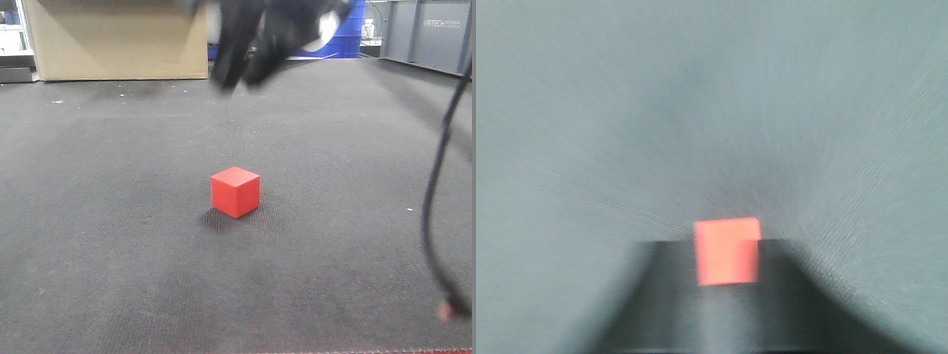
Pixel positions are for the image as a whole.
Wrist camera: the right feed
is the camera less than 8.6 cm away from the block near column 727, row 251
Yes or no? No
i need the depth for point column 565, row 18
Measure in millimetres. Looks like 300 mm.
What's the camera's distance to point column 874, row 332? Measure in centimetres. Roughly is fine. Roughly 7 cm.
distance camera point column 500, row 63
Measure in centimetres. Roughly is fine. Looks like 29 cm.
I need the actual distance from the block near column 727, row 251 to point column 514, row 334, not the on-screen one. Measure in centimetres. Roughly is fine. It comes to 15 cm.
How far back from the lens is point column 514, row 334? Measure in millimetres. Approximately 237 mm.
